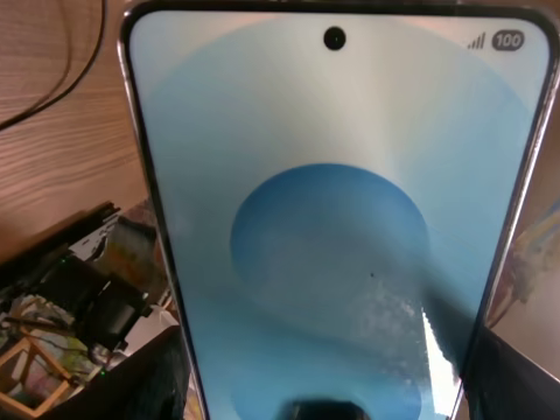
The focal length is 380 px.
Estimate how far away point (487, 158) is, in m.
0.070
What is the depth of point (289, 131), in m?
0.070
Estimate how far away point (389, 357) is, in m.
0.093
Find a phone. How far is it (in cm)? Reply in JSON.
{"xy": [341, 120], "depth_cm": 6.8}
